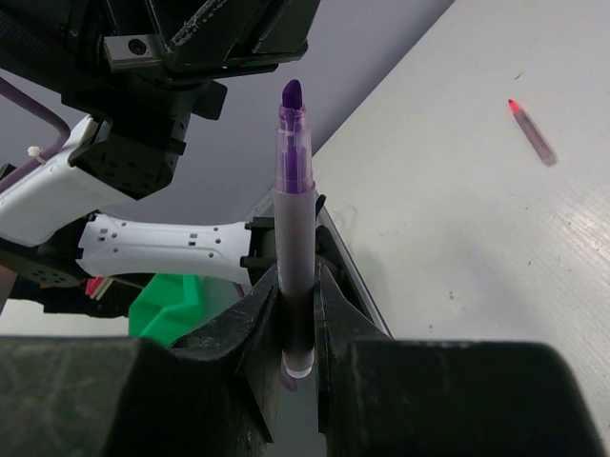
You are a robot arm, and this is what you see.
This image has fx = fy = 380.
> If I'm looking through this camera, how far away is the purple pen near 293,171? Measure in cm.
approximately 9.1 cm
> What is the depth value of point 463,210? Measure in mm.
approximately 437 mm
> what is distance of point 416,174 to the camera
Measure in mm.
approximately 512 mm
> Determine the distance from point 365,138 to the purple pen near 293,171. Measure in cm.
approximately 55.4 cm
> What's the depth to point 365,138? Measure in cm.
approximately 62.2 cm
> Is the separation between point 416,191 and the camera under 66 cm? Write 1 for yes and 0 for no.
1
